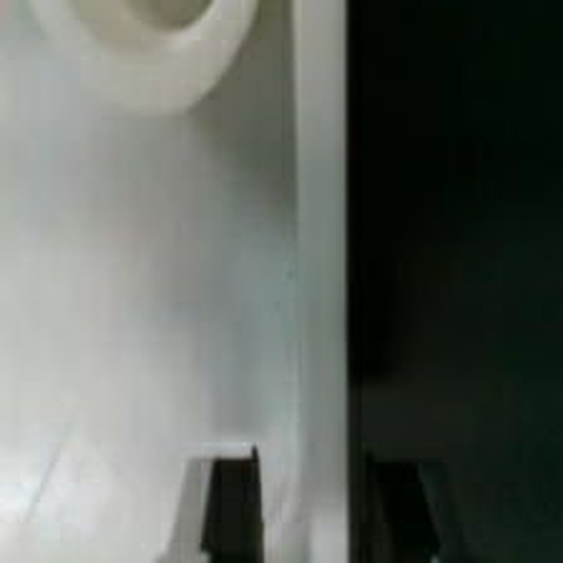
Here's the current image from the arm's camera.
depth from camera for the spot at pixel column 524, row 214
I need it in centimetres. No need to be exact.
About 11 cm.
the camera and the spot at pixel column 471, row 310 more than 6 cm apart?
Yes.
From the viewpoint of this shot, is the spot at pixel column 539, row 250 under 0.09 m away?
No.
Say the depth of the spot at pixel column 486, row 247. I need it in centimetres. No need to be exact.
About 11 cm.
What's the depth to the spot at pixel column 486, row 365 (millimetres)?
About 120 mm.
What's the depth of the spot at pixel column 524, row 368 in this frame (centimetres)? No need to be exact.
About 12 cm.
